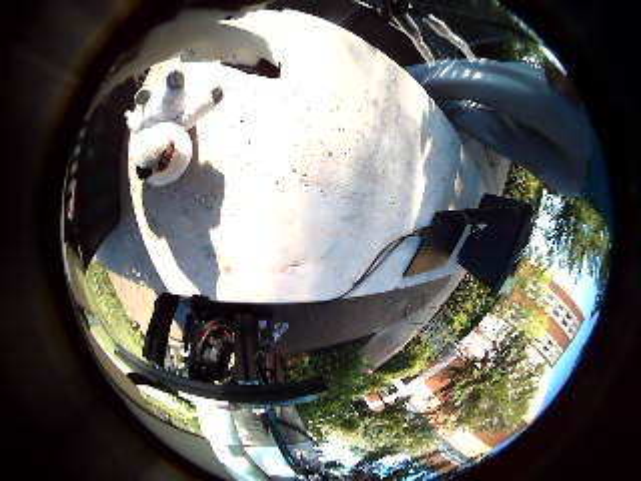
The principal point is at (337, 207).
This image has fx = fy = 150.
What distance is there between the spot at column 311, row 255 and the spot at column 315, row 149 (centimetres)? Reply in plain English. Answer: A straight line from the spot at column 311, row 255 to the spot at column 315, row 149 would be 19.5 cm long.
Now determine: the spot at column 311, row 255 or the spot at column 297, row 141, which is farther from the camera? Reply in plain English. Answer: Measured from the camera, the farther of the spot at column 311, row 255 and the spot at column 297, row 141 is the spot at column 311, row 255.
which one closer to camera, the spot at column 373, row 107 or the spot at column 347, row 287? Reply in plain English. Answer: Comparing the spot at column 373, row 107 and the spot at column 347, row 287, the smaller distance from the camera belongs to the spot at column 373, row 107.
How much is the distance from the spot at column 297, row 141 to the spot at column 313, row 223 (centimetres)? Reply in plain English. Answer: Taking depth into account, the spot at column 297, row 141 and the spot at column 313, row 223 are 13.9 cm apart.
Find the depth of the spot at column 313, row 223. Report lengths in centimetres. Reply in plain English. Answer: The depth at the spot at column 313, row 223 is 26.7 cm.
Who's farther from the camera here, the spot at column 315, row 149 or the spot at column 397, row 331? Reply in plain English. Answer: Between the spot at column 315, row 149 and the spot at column 397, row 331, the object deeper in the scene is the spot at column 397, row 331.
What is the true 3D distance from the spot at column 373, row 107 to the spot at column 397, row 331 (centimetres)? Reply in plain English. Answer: Between the spot at column 373, row 107 and the spot at column 397, row 331, the distance is 332.3 cm.
